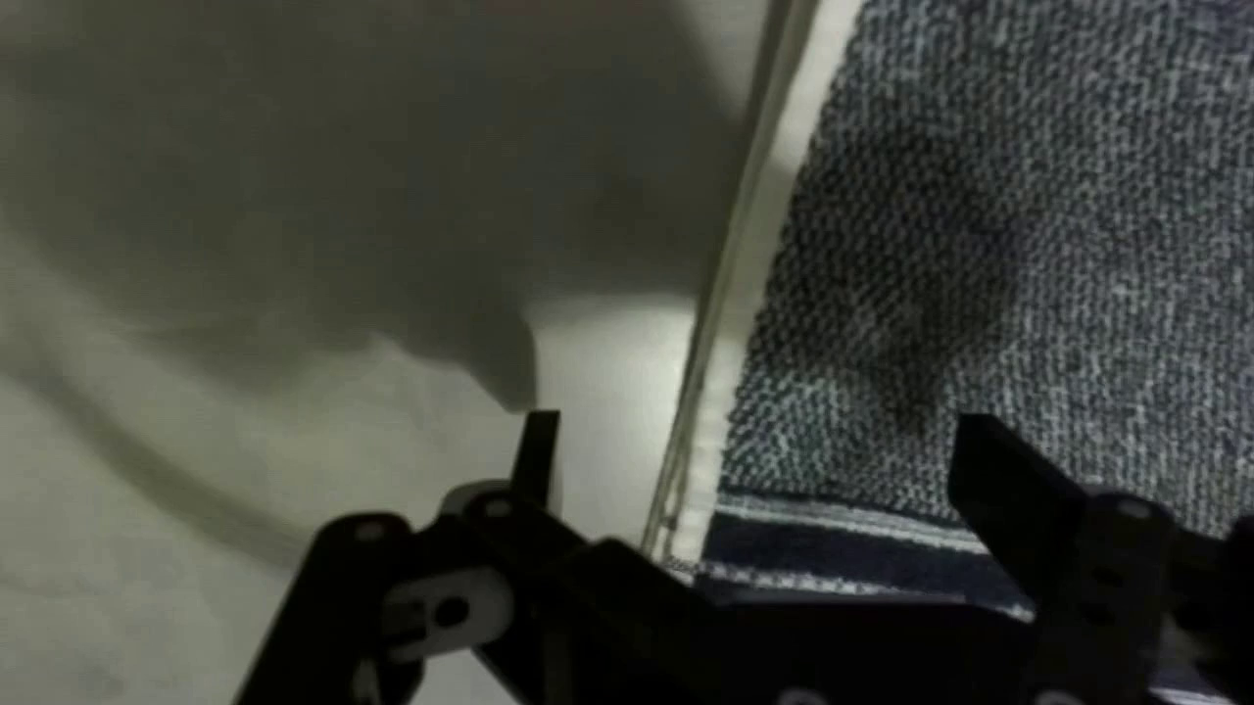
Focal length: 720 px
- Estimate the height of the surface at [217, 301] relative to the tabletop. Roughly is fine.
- 0 inches
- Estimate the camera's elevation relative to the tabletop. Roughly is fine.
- 6 inches
